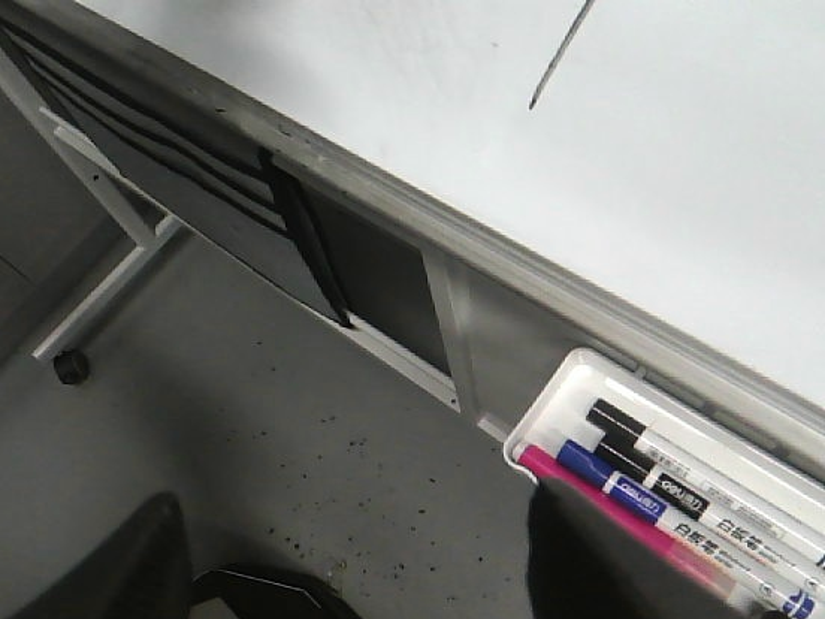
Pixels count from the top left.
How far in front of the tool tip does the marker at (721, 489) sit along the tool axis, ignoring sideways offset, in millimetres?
~248 mm
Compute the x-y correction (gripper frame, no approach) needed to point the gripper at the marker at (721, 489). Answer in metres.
right by 0.204 m, down by 0.146 m
